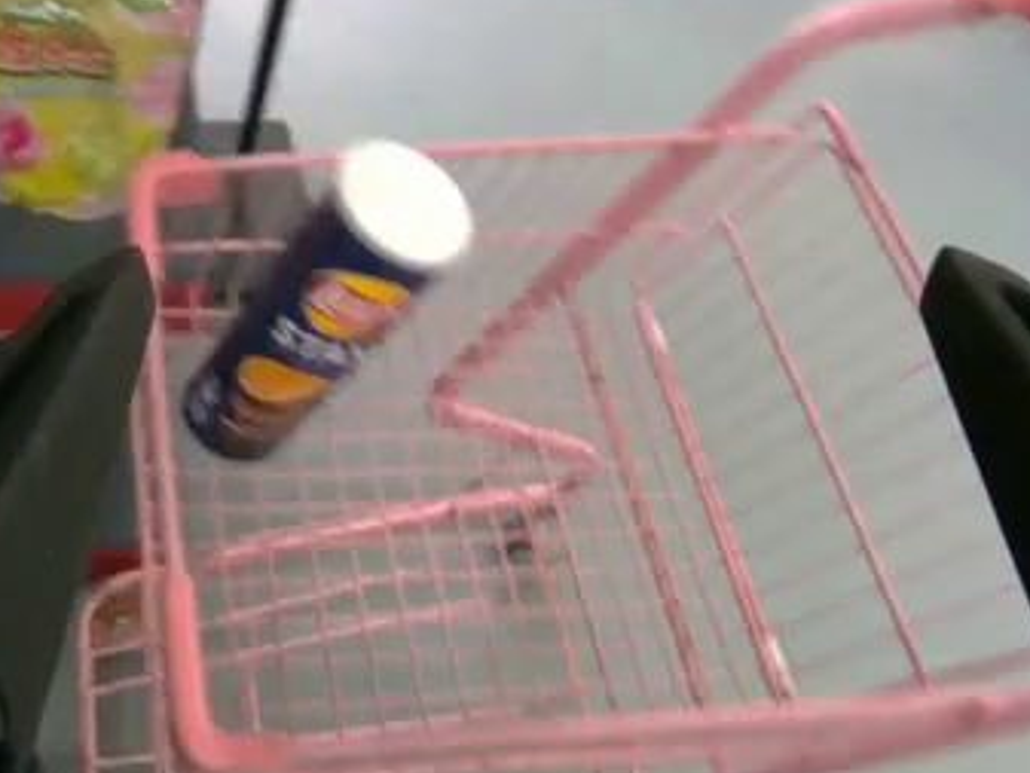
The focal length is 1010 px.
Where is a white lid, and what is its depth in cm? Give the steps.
Location: (401, 200)
Opposite edges: (347, 150), (455, 258)
Apparent span = √((455 − 347)² + (258 − 150)²) = 153 px
Real span ≈ 6.7 cm
Distance = focal length × real span / apparent span = 1010 × 6.7 / 153 = 44.2 cm
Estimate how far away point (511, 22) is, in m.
1.813
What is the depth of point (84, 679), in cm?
96.0
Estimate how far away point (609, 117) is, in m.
1.766
